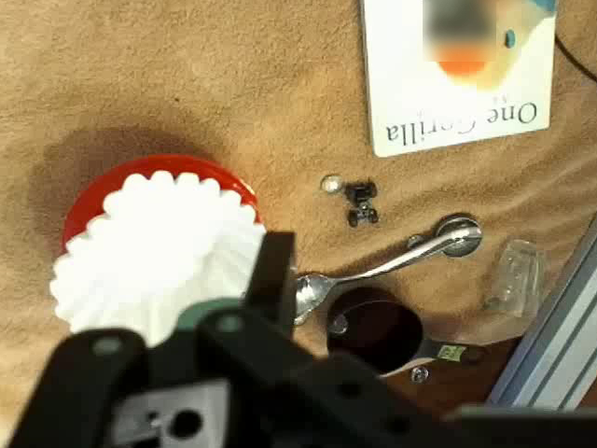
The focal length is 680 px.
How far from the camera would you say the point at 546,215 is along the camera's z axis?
63.8 cm

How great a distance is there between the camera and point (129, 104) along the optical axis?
511 mm

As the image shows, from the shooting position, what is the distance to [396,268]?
62.0 cm

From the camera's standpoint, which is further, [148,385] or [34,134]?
[34,134]

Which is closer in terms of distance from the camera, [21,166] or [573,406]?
[21,166]

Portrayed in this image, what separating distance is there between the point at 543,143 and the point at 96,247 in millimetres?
387

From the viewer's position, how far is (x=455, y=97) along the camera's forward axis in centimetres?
55.2

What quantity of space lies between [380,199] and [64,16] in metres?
0.288

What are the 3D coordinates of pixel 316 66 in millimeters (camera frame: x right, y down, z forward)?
(14, -123, 526)

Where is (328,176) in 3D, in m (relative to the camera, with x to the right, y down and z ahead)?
(0.026, -0.040, 0.576)

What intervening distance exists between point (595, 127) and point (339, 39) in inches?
10.18

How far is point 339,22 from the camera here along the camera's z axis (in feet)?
1.683

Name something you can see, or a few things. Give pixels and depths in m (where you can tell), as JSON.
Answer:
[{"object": "spoon", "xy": [399, 258], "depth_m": 0.618}, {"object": "book", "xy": [463, 33], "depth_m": 0.526}, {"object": "dark small pan", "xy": [375, 332], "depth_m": 0.658}, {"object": "glass cup", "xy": [519, 278]}]

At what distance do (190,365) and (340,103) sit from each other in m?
0.449

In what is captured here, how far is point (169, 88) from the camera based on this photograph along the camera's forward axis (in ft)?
1.678

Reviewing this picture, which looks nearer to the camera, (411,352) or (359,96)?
(359,96)

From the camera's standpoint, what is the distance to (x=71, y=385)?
0.335ft

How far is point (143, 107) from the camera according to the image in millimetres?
514
